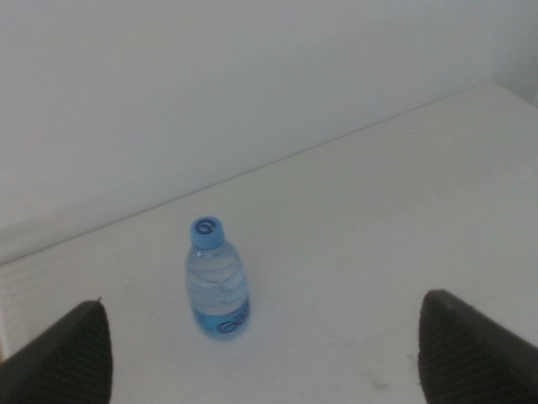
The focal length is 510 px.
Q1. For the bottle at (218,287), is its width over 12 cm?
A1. Nope.

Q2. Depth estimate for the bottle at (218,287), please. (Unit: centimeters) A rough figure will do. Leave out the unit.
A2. 51

